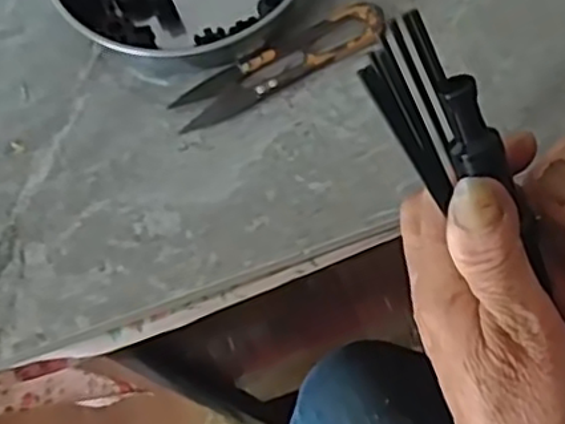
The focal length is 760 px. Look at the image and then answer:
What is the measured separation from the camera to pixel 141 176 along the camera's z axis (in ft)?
1.350

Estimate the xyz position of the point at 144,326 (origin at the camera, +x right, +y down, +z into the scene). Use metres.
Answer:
(-0.062, 0.056, 0.393)

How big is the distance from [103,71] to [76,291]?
123 millimetres

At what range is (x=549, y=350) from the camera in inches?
9.47

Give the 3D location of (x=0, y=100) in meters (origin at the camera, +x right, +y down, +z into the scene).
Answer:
(-0.139, -0.057, 0.449)

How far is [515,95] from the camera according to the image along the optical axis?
1.245 feet

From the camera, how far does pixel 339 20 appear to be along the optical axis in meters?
0.416

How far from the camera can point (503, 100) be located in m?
0.380

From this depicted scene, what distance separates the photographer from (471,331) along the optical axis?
9.89 inches

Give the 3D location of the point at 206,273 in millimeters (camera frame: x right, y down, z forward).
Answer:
(-33, 30, 381)

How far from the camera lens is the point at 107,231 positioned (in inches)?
15.81

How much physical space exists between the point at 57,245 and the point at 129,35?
0.113 m

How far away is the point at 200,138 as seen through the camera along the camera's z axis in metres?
0.414

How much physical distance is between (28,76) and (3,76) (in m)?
0.014

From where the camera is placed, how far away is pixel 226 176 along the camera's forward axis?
0.402 meters

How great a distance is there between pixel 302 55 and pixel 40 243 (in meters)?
0.159
